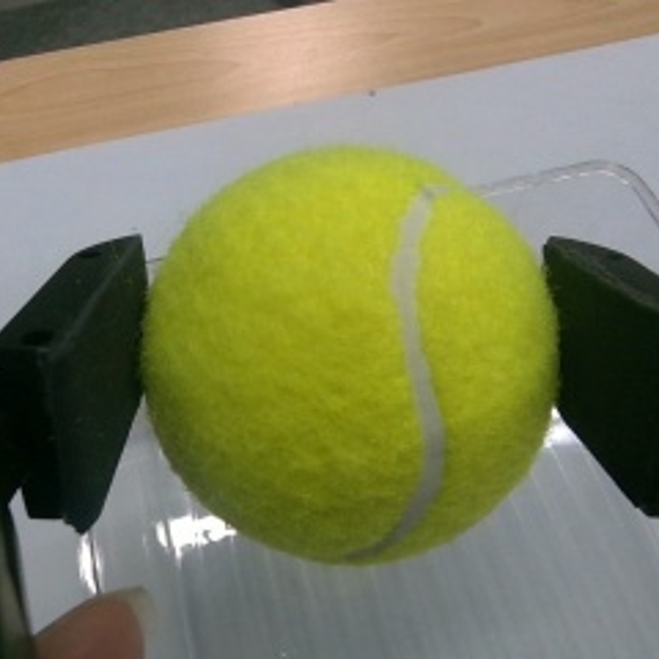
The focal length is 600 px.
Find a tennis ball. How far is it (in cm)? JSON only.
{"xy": [350, 319], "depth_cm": 8.1}
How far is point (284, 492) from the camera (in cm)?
8.7
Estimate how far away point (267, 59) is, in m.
0.332
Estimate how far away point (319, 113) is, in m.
0.281
